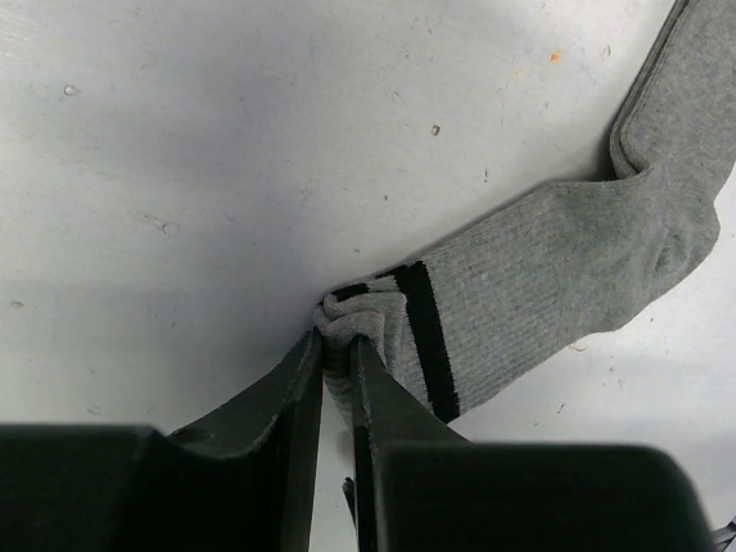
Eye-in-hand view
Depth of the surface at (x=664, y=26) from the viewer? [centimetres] 16.2
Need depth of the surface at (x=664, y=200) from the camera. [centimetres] 19.2
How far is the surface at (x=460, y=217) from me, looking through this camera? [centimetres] 15.8
